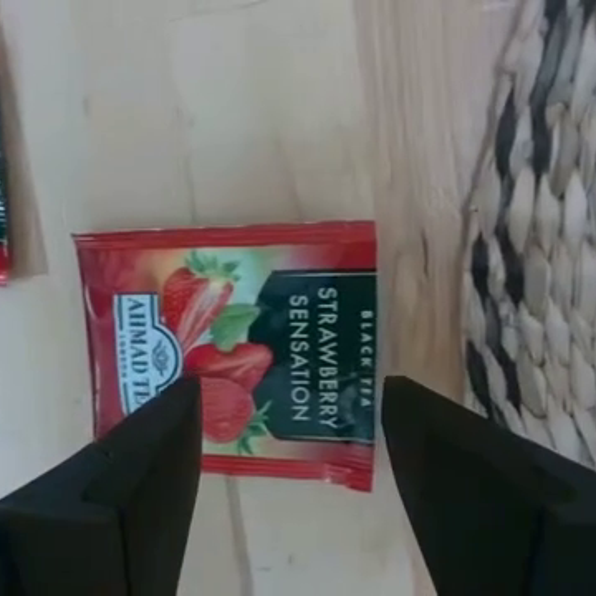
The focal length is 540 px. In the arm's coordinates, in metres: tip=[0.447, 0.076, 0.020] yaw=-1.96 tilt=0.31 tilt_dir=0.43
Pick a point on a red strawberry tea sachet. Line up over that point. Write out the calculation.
Red strawberry tea sachet: pixel (234, 307)
Spot straight below the gripper: (305, 363)
Error right in the image ≈ -0.017 m
Error up in the image ≈ 0.013 m
Image right, in the arm's axes = (cos(yaw), sin(yaw)) = (cos(-1.96), sin(-1.96)) = (-0.379, -0.925)
Image up, in the arm's axes = (-sin(yaw), cos(yaw)) = (0.925, -0.379)
Move = error right × image right + error up × image up = -0.017 × (-0.379, -0.925) + 0.013 × (0.925, -0.379) = (0.018, 0.011) m
Goal = tip + move = (0.447, 0.076) + (0.018, 0.011) = (0.465, 0.087) m
Length of the move = √(0.018² + 0.011²) = 0.021 m
Lined up already (within 0.02 m)? 0.021 ≥ 0.02, so no
